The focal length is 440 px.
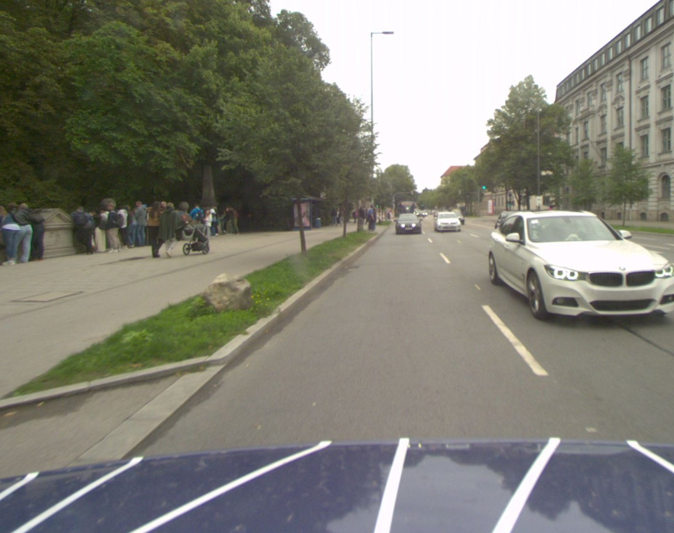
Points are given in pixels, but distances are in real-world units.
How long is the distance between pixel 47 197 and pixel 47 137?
12.3 feet

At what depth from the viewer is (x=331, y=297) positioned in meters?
9.03

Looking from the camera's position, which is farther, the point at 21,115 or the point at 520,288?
the point at 21,115

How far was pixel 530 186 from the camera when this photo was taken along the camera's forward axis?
54.5 metres

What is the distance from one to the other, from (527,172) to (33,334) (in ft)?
184

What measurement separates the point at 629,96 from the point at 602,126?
775 cm

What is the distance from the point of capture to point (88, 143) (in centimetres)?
2221

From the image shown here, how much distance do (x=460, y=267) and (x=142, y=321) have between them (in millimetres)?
7997

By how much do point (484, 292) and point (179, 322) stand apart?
534 cm

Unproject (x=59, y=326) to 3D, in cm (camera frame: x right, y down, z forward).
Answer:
(-382, 80, 714)

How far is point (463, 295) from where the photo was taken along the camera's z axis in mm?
8289

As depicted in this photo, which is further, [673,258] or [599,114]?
[599,114]

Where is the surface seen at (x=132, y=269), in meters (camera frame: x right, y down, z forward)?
(-5.35, 0.01, 13.11)

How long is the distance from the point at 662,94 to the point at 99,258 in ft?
160

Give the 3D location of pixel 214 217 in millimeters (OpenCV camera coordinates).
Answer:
(-6459, -2782, 25625)

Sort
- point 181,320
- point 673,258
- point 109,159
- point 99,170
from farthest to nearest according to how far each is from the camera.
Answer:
point 99,170, point 109,159, point 673,258, point 181,320

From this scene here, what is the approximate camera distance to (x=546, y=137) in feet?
180

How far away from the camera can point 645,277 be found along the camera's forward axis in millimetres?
8969

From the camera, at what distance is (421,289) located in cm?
934

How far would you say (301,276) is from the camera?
1065cm

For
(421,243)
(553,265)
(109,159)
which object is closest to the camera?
(553,265)

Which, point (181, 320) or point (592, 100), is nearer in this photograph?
point (181, 320)

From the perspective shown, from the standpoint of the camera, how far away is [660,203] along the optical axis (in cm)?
3996
